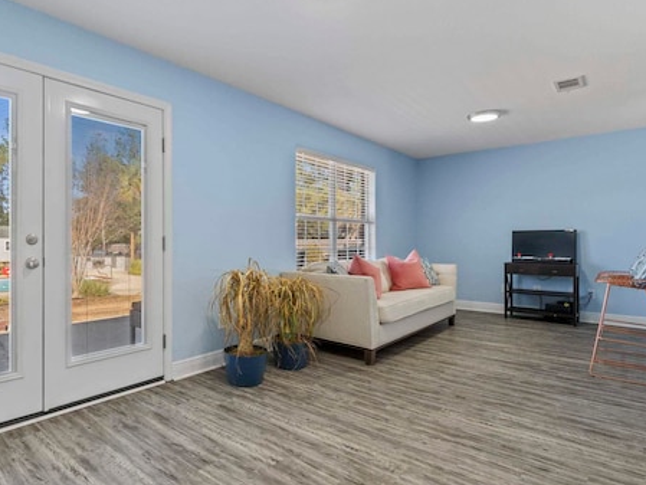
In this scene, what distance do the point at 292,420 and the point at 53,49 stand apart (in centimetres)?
264

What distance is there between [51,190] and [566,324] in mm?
5650

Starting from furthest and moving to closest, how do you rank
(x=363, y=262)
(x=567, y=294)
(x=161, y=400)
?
(x=567, y=294), (x=363, y=262), (x=161, y=400)

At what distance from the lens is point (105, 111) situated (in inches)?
98.9

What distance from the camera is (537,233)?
5.84 meters

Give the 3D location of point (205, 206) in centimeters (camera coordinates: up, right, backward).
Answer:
(29, -96, -319)

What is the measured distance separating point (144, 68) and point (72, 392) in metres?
2.24

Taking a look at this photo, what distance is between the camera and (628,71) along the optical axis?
3.57 m

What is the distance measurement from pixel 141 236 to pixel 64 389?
1.08 meters

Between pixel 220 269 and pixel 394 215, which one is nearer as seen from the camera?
pixel 220 269

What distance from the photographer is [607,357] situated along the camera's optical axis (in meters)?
3.94

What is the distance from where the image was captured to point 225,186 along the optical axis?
3370mm

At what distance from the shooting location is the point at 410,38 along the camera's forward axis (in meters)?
2.82

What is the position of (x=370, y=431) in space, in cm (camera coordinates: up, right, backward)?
(-104, 25, -231)

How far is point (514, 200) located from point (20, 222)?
235 inches

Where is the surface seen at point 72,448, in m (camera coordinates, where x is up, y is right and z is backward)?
(-1.05, -1.27, -1.92)

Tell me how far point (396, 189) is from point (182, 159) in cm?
398

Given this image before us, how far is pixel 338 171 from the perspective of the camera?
519 cm

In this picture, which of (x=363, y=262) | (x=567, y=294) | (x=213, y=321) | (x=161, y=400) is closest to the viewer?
(x=161, y=400)

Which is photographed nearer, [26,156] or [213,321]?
[26,156]

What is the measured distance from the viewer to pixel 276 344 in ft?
10.7

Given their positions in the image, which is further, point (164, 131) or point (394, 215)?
point (394, 215)

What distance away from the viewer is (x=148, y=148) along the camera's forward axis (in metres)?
2.77
